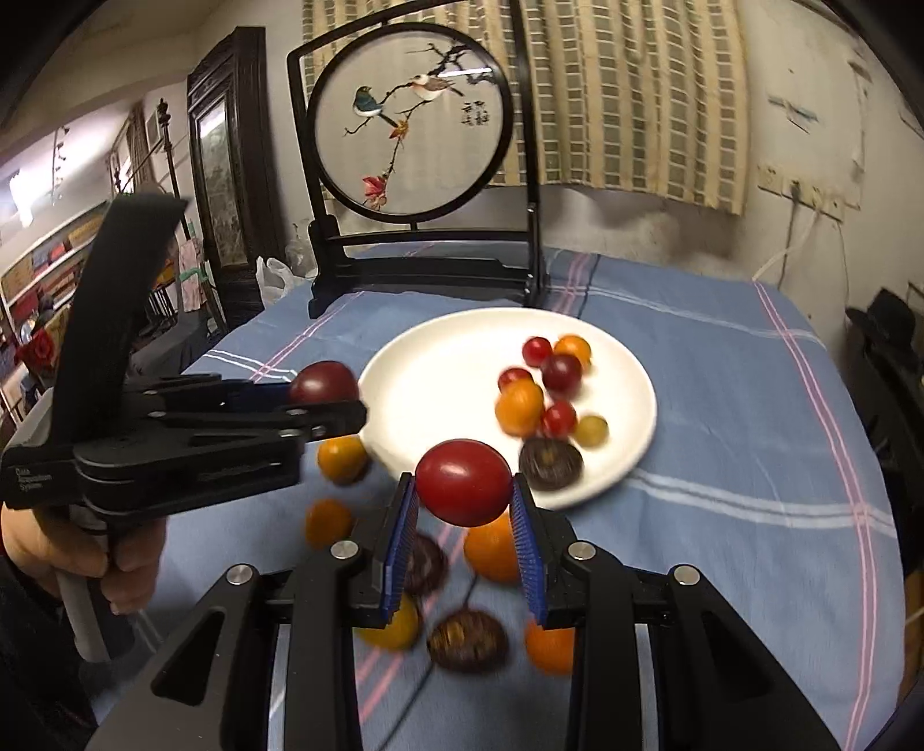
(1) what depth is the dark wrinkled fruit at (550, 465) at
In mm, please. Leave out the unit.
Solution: 227
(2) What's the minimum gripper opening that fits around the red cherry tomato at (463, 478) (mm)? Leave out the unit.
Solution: 31
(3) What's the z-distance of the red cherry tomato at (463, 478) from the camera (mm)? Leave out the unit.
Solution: 107
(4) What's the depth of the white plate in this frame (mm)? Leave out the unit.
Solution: 336
